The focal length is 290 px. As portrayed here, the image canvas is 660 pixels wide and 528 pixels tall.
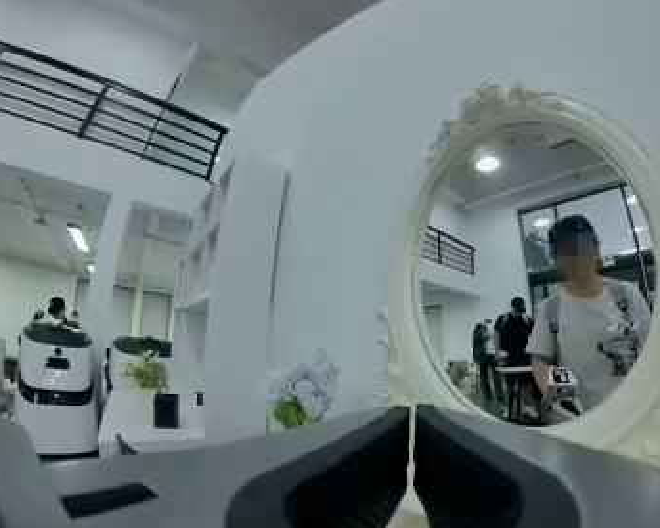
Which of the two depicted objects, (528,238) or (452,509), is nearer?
(452,509)

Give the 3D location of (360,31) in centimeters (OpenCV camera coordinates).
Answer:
(8.2, -118.0, 125.8)

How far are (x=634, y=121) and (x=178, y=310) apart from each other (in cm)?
210.1

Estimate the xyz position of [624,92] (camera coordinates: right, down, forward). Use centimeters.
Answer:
(46.3, -30.4, 27.5)

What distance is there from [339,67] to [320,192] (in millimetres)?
727

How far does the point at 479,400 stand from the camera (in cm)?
44.9

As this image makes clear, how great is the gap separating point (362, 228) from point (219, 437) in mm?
933

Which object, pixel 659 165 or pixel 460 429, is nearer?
pixel 460 429

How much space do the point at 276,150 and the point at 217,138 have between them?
2.712 m

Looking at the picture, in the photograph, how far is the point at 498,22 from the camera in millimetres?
538

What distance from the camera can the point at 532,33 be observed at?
445mm

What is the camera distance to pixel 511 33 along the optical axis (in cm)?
49.4

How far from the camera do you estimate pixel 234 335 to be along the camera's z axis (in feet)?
3.820

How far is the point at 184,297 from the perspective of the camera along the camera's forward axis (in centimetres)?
168.3

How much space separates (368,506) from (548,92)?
62.4 cm

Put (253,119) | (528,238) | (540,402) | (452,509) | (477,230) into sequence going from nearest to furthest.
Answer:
(452,509) → (540,402) → (528,238) → (477,230) → (253,119)

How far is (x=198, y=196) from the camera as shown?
129.90 inches

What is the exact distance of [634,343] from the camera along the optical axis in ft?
0.790

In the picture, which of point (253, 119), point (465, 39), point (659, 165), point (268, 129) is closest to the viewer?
point (659, 165)

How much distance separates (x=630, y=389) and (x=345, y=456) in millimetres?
416

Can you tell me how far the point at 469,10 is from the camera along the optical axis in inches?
25.14

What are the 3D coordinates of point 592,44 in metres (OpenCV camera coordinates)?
(0.471, -0.450, 0.328)

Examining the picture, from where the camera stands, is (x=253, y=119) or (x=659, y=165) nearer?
(x=659, y=165)
